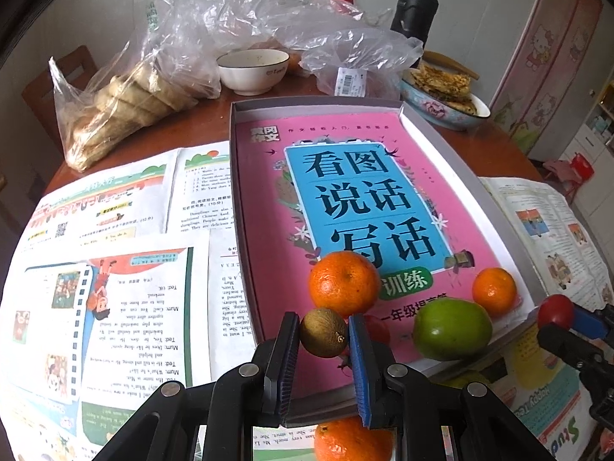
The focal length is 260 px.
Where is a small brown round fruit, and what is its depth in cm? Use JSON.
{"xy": [323, 332], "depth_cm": 11.4}
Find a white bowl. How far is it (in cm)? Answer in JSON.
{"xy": [252, 70], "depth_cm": 27.9}
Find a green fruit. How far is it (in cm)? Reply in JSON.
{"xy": [452, 328], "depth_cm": 12.8}
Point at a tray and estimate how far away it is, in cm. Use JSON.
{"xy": [454, 156], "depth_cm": 24.7}
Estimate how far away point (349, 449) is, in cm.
9.9
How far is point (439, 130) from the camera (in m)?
0.354
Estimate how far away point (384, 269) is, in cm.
18.9
